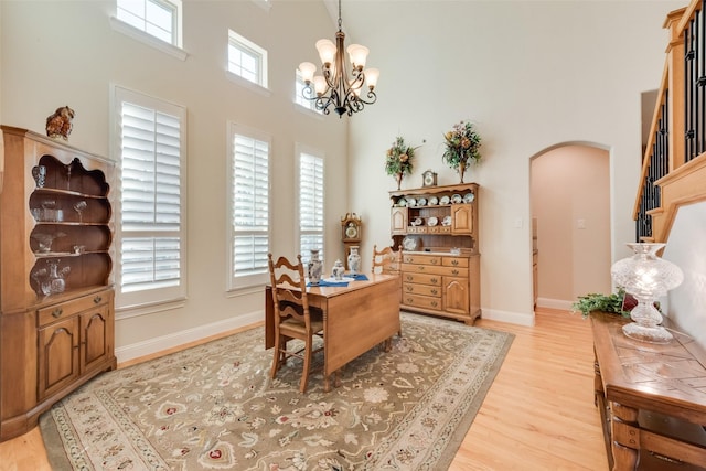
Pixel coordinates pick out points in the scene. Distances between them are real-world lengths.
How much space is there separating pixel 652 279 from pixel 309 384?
2.25 metres

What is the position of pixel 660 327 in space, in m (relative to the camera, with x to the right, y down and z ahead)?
(1.59, 0.47, 1.52)

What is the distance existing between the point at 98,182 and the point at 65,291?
97 centimetres

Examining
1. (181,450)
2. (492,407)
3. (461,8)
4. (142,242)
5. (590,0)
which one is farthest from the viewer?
(461,8)

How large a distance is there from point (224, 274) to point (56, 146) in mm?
1938

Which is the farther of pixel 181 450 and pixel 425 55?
pixel 425 55

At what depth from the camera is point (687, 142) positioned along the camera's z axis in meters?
1.59

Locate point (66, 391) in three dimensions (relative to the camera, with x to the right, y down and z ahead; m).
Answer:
(-2.06, 1.12, 2.10)

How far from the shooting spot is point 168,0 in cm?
312

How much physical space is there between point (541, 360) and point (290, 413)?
2.37m

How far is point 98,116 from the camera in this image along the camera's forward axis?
2611mm

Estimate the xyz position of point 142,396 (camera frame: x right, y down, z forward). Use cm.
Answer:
(-156, 120, 218)

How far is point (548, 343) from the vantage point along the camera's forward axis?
321 cm

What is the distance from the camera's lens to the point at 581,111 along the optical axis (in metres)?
3.51

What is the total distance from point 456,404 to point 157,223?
3.14 meters

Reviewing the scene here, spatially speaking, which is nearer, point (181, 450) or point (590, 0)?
point (181, 450)

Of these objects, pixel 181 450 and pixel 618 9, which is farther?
pixel 618 9

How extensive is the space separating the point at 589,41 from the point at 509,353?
372 cm

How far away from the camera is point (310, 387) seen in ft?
7.51

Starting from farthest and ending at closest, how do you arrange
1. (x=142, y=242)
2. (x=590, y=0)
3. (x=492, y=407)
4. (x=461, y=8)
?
(x=461, y=8) > (x=590, y=0) > (x=142, y=242) > (x=492, y=407)

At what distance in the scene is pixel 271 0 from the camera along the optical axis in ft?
13.4

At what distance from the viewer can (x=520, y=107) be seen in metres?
3.89

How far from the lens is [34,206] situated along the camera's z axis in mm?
2285
